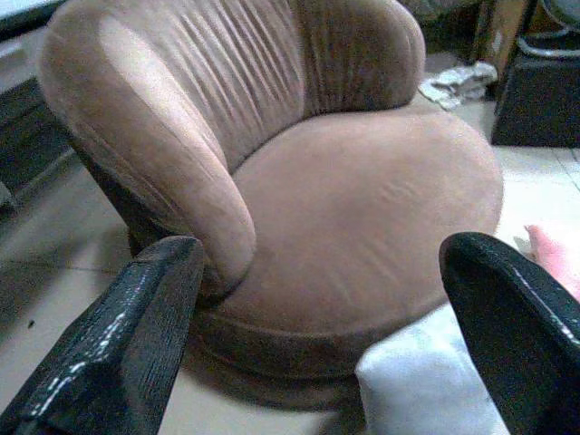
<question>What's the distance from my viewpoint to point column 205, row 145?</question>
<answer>516 millimeters</answer>
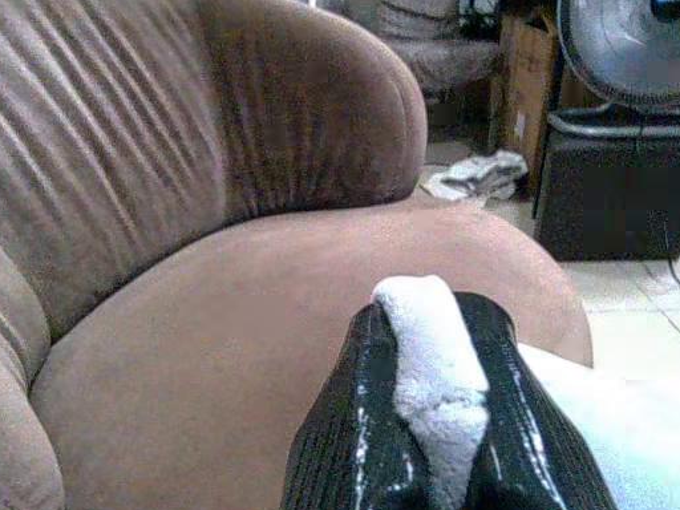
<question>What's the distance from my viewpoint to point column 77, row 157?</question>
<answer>586 millimeters</answer>
